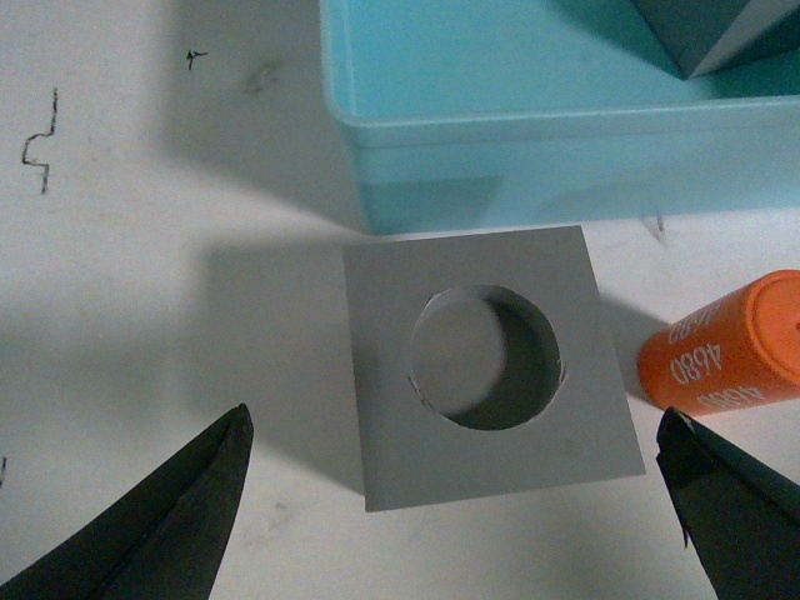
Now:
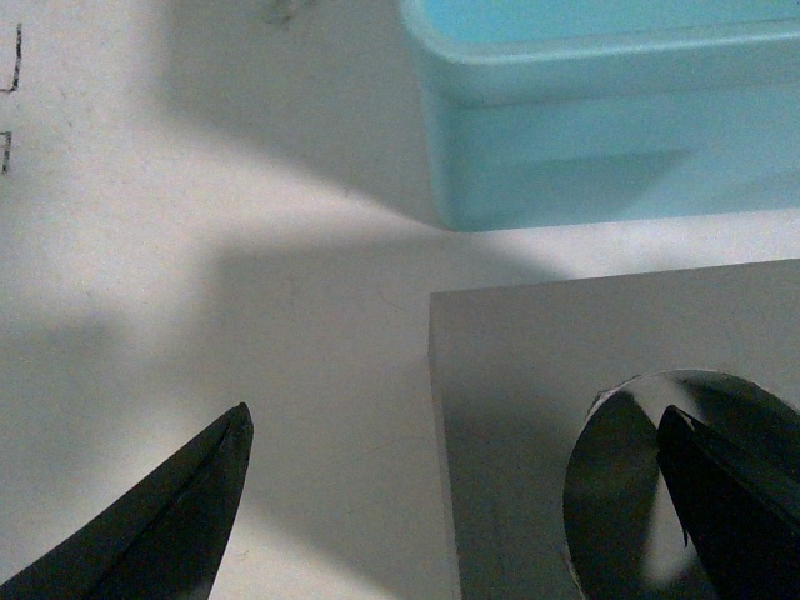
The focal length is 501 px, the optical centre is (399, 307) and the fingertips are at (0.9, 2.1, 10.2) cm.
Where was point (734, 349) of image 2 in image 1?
[502, 273]
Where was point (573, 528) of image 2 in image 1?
[420, 376]
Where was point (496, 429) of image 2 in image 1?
[376, 324]
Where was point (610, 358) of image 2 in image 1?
[438, 281]
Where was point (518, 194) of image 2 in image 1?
[407, 204]
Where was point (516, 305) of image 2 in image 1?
[389, 254]
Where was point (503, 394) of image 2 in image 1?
[380, 304]
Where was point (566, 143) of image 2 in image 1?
[430, 170]
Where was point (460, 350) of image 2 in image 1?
[358, 281]
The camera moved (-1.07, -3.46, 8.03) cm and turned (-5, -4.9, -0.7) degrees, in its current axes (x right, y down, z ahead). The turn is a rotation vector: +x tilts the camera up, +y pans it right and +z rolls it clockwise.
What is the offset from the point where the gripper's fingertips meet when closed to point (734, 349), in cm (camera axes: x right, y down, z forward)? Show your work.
Match in image 1: (502, 273)
Lens distortion: small
Corrected for the turn = (502, 273) rotated by (5, 4.9, 0.7) degrees = (550, 229)
Shift in x = 550 - 734 = -184 px
Pixels from centre = 550 - 399 = 151 px
Depth = (focal length × move right - pixels from centre × move ahead) / shift = (501 × (-1.07) - 151 × 8.03) / (-184) = (-536.07 - 1212.53) / (-184) = -1748.6 / (-184) = 9.5 cm
Right of the camera = (x - centre x) × depth / focal length = (734 - 399) × 9.5 / 501 = 6.4 cm
Down from the camera = (y - centre y) × depth / focal length = (349 - 307) × 9.5 / 501 = 0.8 cm
Offset = (right, down, depth) - fingertips = (6.4, 0.8, 9.5) - (0.9, 2.1, 10.2) = (5.5, -1.3, -0.7) cm
Would the fingertips close on that exact spot? no
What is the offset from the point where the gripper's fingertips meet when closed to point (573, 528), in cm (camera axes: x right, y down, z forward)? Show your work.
Match in image 1: (420, 376)
Lens distortion: small
Corrected for the turn = (420, 376) rotated by (5, 4.9, 0.7) degrees = (462, 333)
Shift in y = 333 - 528 = -195 px
Pixels from centre = 333 - 307 = 26 px
Depth = (focal length × move down - pixels from centre × move ahead) / shift = (501 × (-3.46) - 26 × 8.03) / (-195) = (-1733.46 - 208.78) / (-195) = -1942.24 / (-195) = 10.0 cm
Right of the camera = (x - centre x) × depth / focal length = (573 - 399) × 10.0 / 501 = 3.5 cm
Down from the camera = (y - centre y) × depth / focal length = (528 - 307) × 10.0 / 501 = 4.4 cm
Offset = (right, down, depth) - fingertips = (3.5, 4.4, 10.0) - (0.9, 2.1, 10.2) = (2.6, 2.3, -0.2) cm
Would the fingertips close on that exact spot? no
